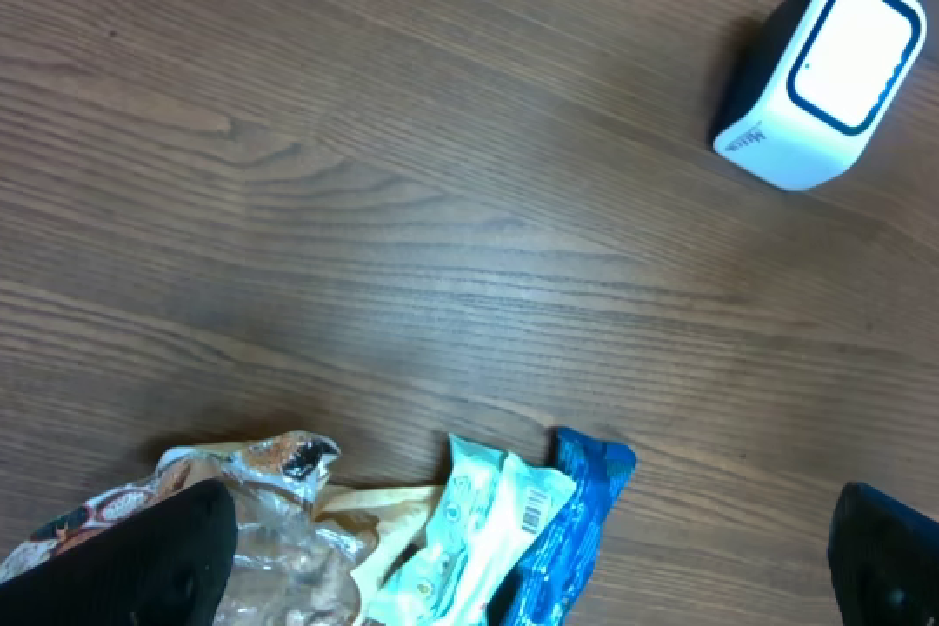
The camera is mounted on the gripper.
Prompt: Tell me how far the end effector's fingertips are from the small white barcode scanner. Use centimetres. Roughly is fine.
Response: The Euclidean distance from the gripper fingertips to the small white barcode scanner is 39 centimeters.

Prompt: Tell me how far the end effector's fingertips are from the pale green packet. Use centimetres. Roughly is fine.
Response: The Euclidean distance from the gripper fingertips to the pale green packet is 24 centimeters.

